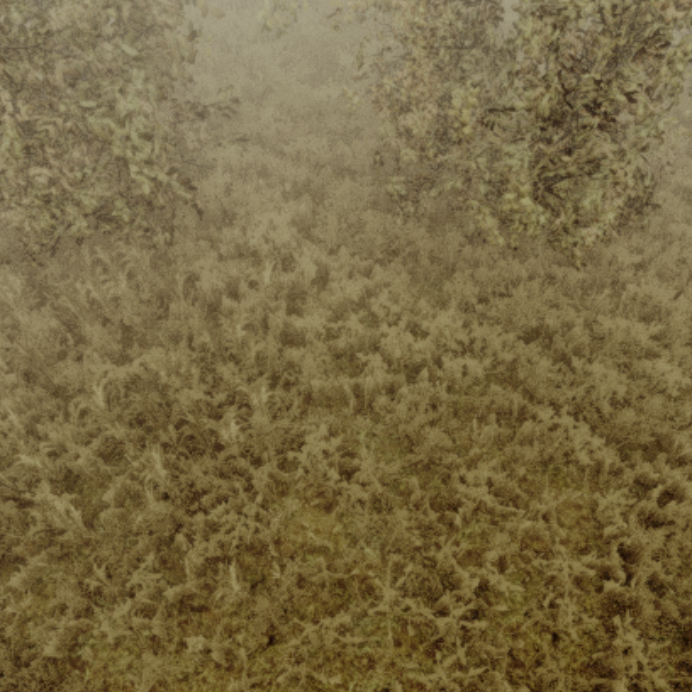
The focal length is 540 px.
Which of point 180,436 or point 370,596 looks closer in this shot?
point 370,596

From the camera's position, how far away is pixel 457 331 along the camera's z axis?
20.8 ft

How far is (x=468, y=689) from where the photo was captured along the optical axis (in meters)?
4.26

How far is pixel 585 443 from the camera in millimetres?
5497

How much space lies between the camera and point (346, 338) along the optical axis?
20.9 feet

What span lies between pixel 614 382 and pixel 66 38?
22.4 ft

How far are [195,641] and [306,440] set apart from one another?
2.03 metres

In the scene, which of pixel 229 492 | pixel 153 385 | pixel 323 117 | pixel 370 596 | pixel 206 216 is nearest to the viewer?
pixel 370 596

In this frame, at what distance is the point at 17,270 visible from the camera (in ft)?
22.6

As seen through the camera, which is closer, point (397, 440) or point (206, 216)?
point (397, 440)

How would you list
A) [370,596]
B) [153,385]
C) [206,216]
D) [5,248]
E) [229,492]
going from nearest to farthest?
[370,596] → [229,492] → [153,385] → [5,248] → [206,216]

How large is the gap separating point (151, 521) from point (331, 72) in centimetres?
910

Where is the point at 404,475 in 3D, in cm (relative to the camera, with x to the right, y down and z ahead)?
(61, 137, 551)

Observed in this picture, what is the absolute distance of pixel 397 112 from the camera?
7592 millimetres

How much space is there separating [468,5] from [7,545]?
713 cm

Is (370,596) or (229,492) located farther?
(229,492)

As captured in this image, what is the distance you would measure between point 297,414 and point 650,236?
17.7ft

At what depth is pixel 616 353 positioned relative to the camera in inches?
232

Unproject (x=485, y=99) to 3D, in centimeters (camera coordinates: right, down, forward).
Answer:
(162, -281, 667)

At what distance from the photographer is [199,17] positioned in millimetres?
11973

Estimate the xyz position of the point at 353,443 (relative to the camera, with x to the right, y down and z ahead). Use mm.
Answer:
(81, 1077, 5781)

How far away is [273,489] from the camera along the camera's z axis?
517 centimetres

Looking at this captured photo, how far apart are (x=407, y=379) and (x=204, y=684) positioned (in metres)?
3.71
